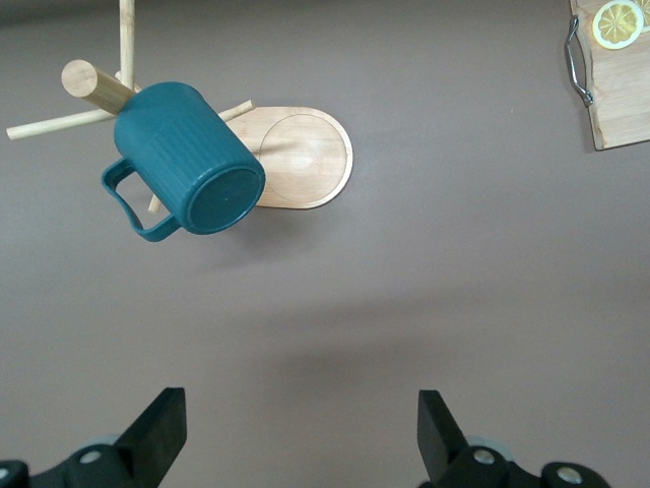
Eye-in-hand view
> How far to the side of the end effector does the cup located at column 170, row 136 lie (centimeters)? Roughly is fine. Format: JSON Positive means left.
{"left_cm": 10}
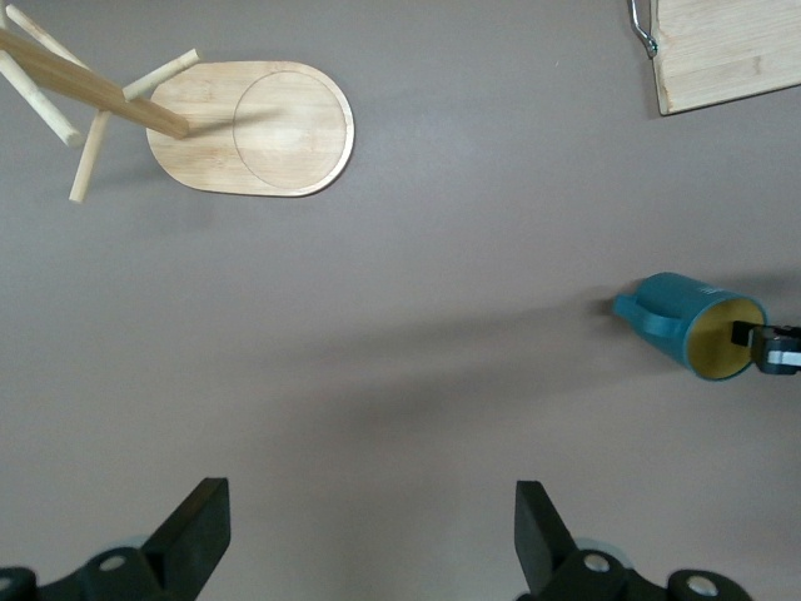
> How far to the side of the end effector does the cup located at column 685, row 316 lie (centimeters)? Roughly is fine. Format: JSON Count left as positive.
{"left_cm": -26}
